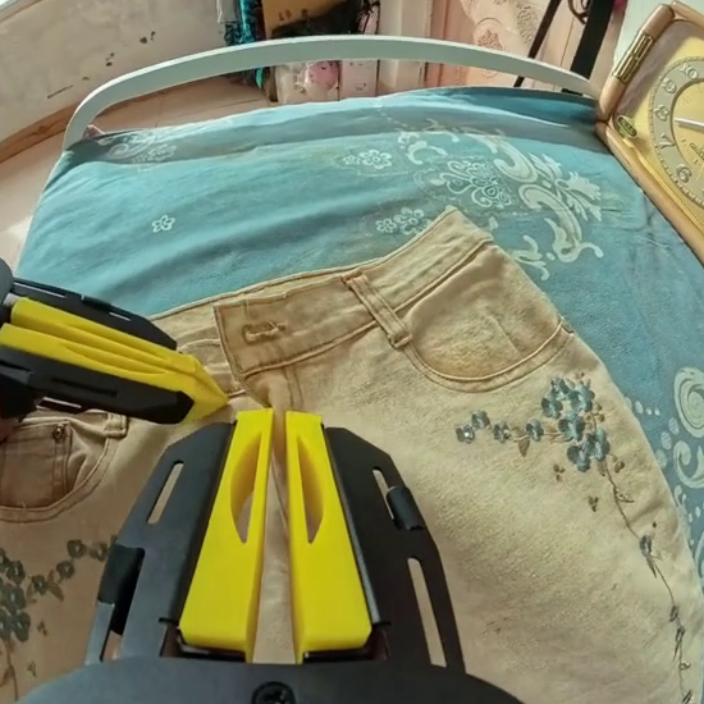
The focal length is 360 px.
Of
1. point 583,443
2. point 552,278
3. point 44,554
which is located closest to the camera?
point 44,554

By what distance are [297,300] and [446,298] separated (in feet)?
0.33

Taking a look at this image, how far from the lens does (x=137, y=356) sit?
15.0 cm

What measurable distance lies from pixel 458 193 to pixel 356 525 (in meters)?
0.36

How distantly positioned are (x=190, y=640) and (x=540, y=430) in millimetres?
221

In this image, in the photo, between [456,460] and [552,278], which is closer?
[456,460]

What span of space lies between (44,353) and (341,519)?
13.6 centimetres

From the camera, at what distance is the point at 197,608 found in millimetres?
51

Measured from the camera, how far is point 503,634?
14.5 cm

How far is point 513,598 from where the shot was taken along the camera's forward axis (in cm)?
15.6

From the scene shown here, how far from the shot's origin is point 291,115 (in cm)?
41.5

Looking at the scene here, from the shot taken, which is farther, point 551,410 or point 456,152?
point 456,152

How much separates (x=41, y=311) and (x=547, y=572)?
0.953 feet

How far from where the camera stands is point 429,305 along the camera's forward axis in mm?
248

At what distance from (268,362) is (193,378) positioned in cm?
5.4

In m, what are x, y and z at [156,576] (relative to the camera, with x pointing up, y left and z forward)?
(-0.043, 0.037, 0.054)

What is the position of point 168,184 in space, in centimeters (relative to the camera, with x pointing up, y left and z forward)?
(17.8, 17.4, 32.1)

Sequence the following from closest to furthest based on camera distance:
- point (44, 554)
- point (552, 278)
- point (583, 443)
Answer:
point (44, 554) < point (583, 443) < point (552, 278)

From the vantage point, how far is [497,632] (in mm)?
146

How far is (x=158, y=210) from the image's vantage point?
29.9cm

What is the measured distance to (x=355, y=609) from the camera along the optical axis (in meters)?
0.06

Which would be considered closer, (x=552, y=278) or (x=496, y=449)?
(x=496, y=449)

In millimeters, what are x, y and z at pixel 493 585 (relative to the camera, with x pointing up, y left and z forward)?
(-115, -81, 159)
